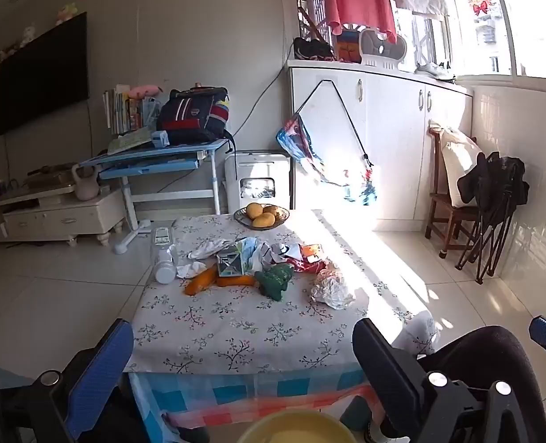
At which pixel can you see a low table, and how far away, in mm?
(243, 334), 369 mm

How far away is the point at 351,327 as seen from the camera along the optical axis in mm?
377

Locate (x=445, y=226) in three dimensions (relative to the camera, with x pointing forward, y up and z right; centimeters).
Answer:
(150.6, -0.7, 111.5)

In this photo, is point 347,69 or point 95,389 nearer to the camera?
point 95,389

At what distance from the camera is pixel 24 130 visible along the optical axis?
1467mm

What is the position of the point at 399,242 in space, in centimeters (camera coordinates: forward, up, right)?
(147.9, -10.8, 74.5)

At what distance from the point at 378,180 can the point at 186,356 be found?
143.4 cm

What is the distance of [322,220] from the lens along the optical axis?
74.3cm

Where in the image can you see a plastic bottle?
(165,265)

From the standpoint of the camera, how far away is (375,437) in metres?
0.49

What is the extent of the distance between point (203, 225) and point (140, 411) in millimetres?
509

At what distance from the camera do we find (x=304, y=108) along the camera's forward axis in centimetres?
133.8

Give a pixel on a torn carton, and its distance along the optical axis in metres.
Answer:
(232, 263), 0.471 metres

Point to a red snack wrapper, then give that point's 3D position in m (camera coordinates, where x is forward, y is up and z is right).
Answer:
(307, 258), at (0.495, -0.067, 0.064)

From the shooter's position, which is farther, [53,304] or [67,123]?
[67,123]

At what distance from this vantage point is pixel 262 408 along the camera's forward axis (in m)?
0.43

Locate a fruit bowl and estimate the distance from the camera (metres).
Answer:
[261, 215], 0.709 metres

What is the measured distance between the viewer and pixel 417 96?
50.82 inches

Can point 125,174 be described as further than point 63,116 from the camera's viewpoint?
No

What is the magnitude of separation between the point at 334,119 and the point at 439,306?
40.70 inches

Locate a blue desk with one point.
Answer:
(159,157)

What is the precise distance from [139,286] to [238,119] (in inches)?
43.65

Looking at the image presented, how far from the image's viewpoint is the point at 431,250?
138.6cm
